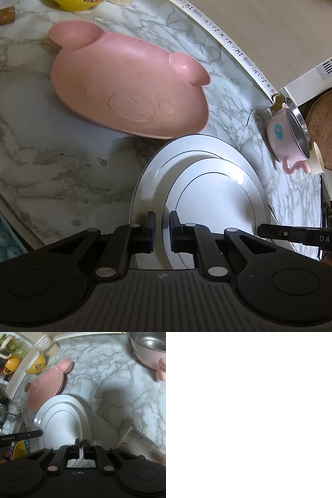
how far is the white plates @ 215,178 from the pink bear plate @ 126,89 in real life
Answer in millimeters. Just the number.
148
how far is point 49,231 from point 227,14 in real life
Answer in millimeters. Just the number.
461
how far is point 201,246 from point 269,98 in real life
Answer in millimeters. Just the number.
392
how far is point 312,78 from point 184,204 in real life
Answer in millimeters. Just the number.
620
